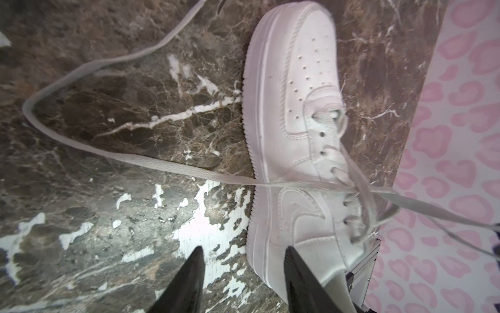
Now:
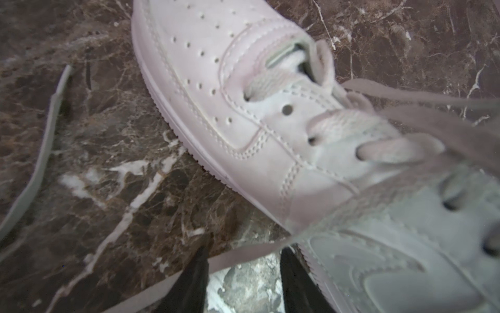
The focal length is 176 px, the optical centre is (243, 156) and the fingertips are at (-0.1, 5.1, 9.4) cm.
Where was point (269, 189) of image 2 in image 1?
[285, 158]
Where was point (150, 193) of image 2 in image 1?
[208, 109]
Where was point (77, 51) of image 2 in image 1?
out of view
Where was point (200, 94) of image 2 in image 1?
[292, 93]
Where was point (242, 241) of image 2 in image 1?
[233, 175]
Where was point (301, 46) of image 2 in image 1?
[337, 111]
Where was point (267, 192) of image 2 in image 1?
[283, 159]
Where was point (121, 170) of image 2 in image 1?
[202, 81]
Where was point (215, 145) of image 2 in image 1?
[276, 120]
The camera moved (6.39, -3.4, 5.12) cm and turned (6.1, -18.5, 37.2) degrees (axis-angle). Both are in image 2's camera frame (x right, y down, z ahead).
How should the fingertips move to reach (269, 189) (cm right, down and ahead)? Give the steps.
Match in image 1: (285, 158)
Lens distortion: small
Without the rotation = (285, 158) rotated by (-6.1, 18.5, -37.2) degrees = (346, 128)
Disparity in x = 346 - 269 = 77 px
Pixels from centre = 346 - 243 = 103 px
Depth = (focal length × move right - pixels from centre × move ahead) / disparity = (176 × 6.39 - 103 × 5.12) / 77 = (1124.64 - 527.36) / 77 = 597.28 / 77 = 7.8 cm
Right of the camera ≈ 1.1 cm
Down from the camera ≈ 1.3 cm
Offset = (right, down, depth) - fingertips = (1.1, 1.3, 7.8) - (-0.1, 5.1, 9.4) = (1.2, -3.8, -1.6) cm
Between the fingers? no
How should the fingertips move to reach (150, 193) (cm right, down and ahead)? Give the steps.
Match in image 1: (208, 109)
Lens distortion: small
Without the rotation = (208, 109) rotated by (-6.1, 18.5, -37.2) degrees = (247, 140)
Disparity in x = 247 - 150 = 97 px
Pixels from centre = 247 - 243 = 4 px
Depth = (focal length × move right - pixels from centre × move ahead) / disparity = (176 × 6.39 - 4 × 5.12) / 97 = (1124.64 - 20.48) / 97 = 1104.16 / 97 = 11.4 cm
Right of the camera ≈ -6.1 cm
Down from the camera ≈ 2.2 cm
Offset = (right, down, depth) - fingertips = (-6.1, 2.2, 11.4) - (-0.1, 5.1, 9.4) = (-6.0, -2.9, 2.0) cm
Between the fingers? no
